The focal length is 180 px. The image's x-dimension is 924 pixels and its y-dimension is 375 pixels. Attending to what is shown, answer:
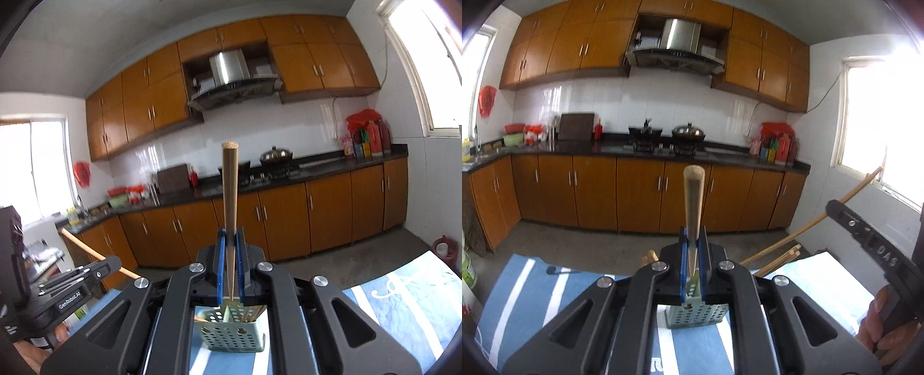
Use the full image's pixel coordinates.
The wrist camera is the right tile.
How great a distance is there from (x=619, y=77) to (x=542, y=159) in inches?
43.76

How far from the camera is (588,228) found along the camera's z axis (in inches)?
58.67

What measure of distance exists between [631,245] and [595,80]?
1.750 metres

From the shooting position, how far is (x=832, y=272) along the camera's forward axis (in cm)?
48.6

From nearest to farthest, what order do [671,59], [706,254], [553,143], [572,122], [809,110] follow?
[706,254], [671,59], [553,143], [572,122], [809,110]

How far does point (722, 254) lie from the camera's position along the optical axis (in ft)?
0.297

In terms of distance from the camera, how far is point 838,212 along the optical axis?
0.136m

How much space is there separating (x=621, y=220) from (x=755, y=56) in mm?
2062

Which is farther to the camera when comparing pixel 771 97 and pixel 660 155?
pixel 771 97

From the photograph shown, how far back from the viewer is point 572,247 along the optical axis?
3.974ft

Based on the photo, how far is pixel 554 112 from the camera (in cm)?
142.0

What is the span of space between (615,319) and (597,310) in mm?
13

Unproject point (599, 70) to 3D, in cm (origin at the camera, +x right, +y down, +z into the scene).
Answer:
(-83.7, -106.9, 117.9)

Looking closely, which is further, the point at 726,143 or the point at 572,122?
the point at 726,143

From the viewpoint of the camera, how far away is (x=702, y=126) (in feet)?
6.179

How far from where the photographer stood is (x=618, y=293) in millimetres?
64

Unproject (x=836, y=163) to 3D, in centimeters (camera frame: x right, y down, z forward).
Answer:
(151.9, -26.2, 139.3)
